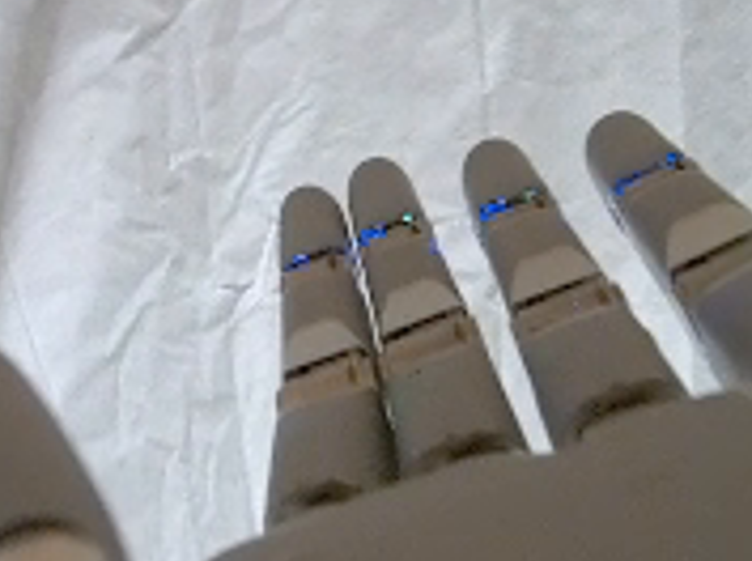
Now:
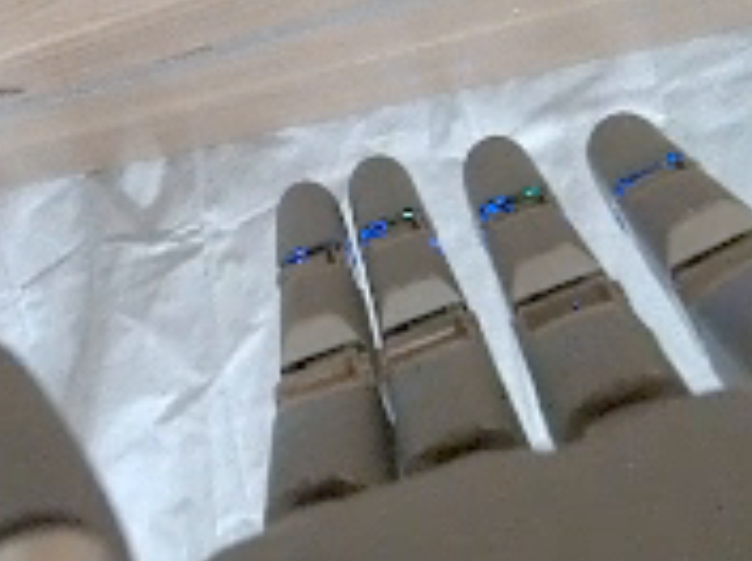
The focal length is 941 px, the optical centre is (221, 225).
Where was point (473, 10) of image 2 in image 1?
out of view
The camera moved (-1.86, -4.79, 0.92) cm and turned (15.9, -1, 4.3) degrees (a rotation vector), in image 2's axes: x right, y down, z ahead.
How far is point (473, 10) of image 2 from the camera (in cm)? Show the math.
Match in image 1: out of view, so can't triangulate
Depth by eye ≈ 38.1 cm
